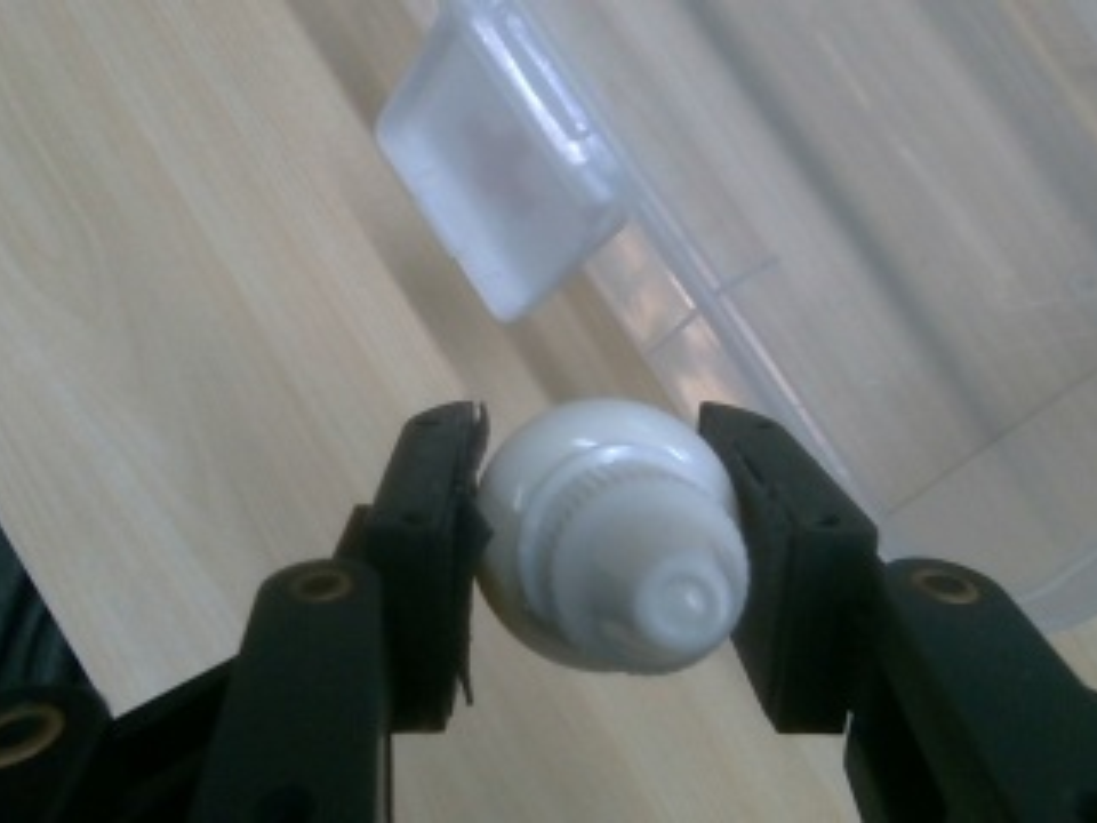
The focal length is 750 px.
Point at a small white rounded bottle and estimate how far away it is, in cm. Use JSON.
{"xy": [615, 529], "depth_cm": 7.1}
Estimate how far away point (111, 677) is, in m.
0.246
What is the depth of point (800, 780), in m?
0.251
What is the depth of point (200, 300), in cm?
25.6
